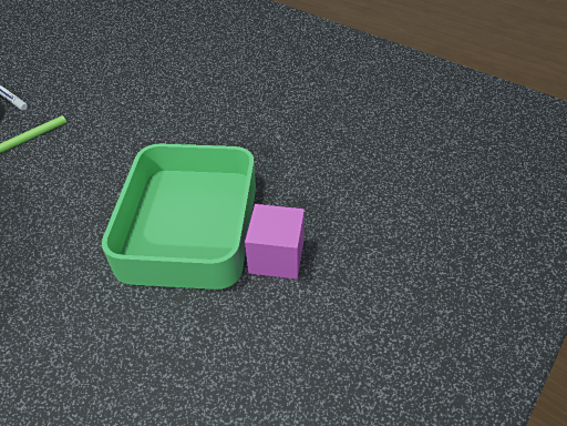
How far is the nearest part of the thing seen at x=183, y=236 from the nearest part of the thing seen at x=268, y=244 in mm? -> 4 millimetres
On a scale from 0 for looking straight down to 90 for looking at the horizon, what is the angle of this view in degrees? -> 42°
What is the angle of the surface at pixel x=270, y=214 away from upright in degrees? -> 90°
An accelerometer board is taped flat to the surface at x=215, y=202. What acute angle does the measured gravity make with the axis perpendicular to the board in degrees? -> 0°
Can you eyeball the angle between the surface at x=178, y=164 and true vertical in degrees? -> 1°
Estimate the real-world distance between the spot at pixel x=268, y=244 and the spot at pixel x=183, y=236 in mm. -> 74 millimetres
